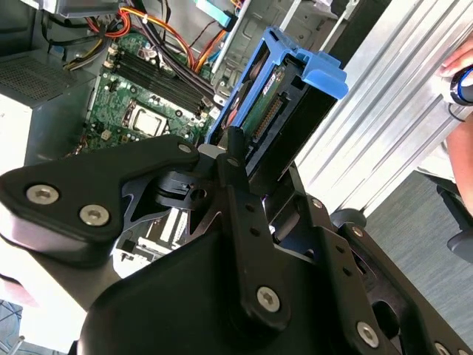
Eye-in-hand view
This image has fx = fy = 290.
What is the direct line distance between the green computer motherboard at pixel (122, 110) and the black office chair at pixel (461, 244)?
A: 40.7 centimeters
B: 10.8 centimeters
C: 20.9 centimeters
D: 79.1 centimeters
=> D
